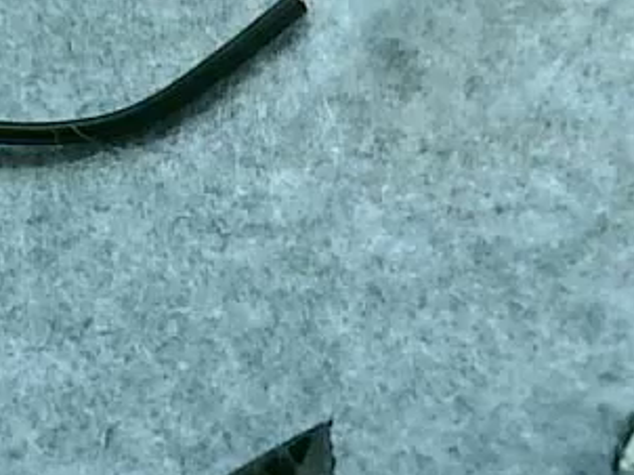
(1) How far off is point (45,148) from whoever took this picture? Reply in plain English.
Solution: Point (45,148) lies at roughly 15.2 centimetres from the camera.
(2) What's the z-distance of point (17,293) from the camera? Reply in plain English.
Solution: From the lens, point (17,293) is about 14.9 centimetres away.
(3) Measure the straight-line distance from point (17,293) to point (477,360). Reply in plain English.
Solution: A straight line from point (17,293) to point (477,360) would be 7.2 centimetres long.
